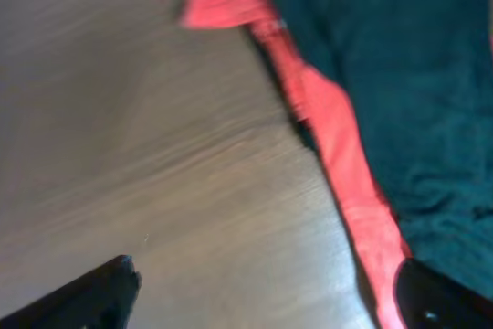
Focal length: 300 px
pre-approach end effector alignment for the red garment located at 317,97	48 mm right, 12 mm up
pre-approach end effector alignment for the dark cloth located at 400,49	128 mm right, 53 mm up
remaining end effector advance to the red garment	209 mm
jaw tips to the dark cloth located at 400,49 forward along the approach axis	230 mm
